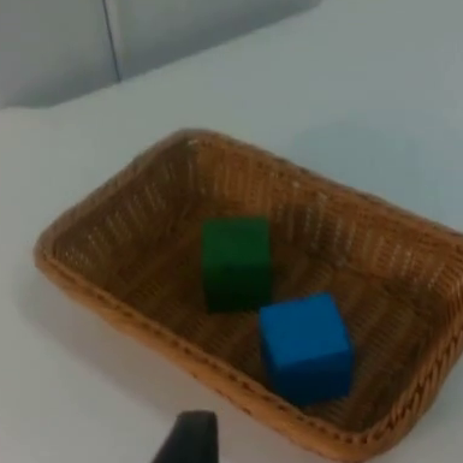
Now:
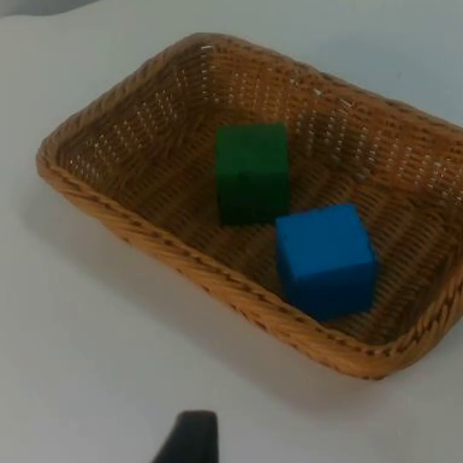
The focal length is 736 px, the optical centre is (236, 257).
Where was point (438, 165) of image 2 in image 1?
[408, 254]
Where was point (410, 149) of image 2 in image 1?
[383, 239]
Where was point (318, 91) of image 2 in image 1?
[296, 184]
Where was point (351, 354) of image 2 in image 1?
[331, 441]
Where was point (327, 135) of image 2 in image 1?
[306, 225]
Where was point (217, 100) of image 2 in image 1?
[203, 190]
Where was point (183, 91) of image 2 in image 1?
[171, 184]
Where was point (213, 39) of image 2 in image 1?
[199, 134]
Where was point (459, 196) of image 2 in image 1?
[430, 284]
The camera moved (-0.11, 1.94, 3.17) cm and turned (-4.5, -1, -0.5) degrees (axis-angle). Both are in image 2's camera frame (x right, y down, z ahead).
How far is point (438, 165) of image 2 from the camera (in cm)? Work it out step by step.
Same point in image 1: (408, 254)
Lens distortion: small
Corrected for the turn = (408, 254) rotated by (4.5, 1, 0.5) degrees = (422, 197)
Disparity in y = 197 - 165 = 32 px
Pixels from centre = 197 - 257 = -60 px
Depth = (focal length * move down - pixels from centre * move ahead) / disparity = (736 * 1.94 - (-60) * 3.17) / 32 = (1427.84 - (-190.2)) / 32 = 1618.04 / 32 = 50.6 cm
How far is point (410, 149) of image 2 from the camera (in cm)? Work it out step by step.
Same point in image 1: (383, 239)
Lens distortion: small
Corrected for the turn = (383, 239) rotated by (4.5, 1, 0.5) degrees = (398, 182)
Disparity in y = 182 - 149 = 33 px
Pixels from centre = 182 - 257 = -75 px
Depth = (focal length * move down - pixels from centre * move ahead) / disparity = (736 * 1.94 - (-75) * 3.17) / 33 = (1427.84 - (-237.75)) / 33 = 1665.59 / 33 = 50.5 cm
